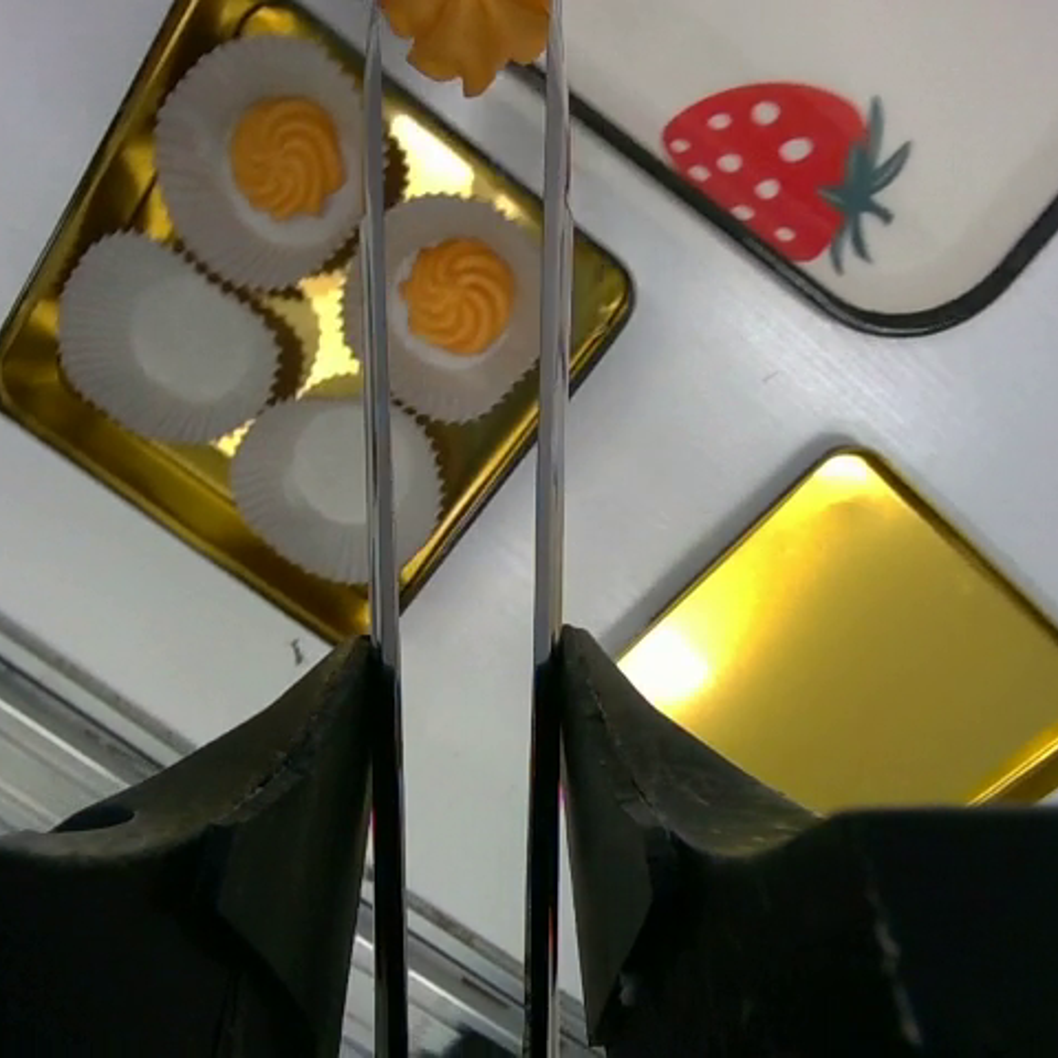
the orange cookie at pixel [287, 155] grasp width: 4 cm
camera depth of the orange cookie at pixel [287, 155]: 31 cm
